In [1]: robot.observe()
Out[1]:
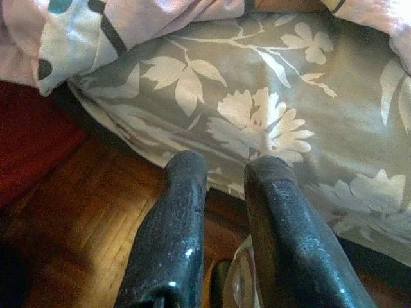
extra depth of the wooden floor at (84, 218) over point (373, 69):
364 mm
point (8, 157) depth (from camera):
512 mm
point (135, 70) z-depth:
261 mm
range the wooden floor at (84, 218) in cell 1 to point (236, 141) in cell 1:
478 mm
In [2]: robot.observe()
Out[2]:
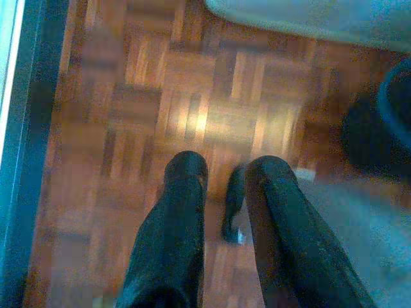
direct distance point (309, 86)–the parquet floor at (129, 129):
468 mm
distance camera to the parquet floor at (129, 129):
629 mm
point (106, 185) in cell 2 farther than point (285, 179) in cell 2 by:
546 mm
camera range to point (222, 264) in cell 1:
569 mm
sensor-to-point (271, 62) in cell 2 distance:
655 mm
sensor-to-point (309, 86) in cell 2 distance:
660 mm
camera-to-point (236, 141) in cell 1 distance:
271 mm
